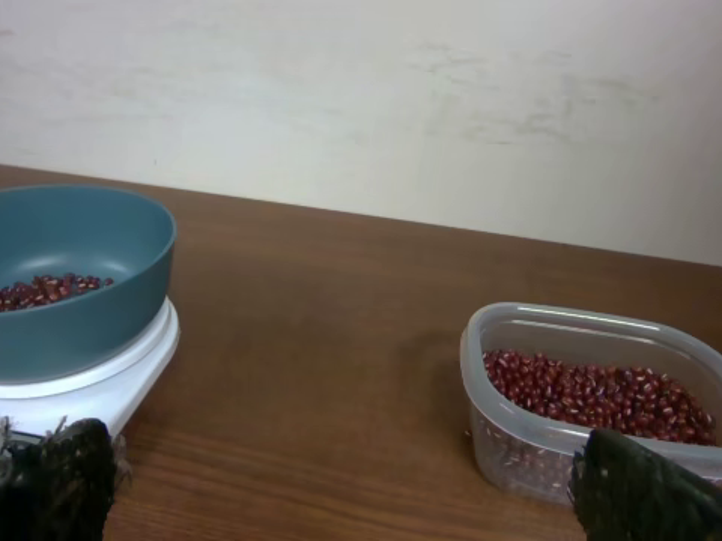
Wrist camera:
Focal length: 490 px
Seen from the camera, pixel 17,39 lies at a depth of 23.1 inches.
Depth comparison of pixel 453,292 and pixel 378,111: the farther is pixel 378,111.
The depth at pixel 525,511 is 11.1 inches.
In camera coordinates, pixel 373,406 has a depth of 13.5 inches.
From the lens, pixel 491,160 is about 22.8 inches away.
The depth at pixel 698,140 is 21.2 inches.
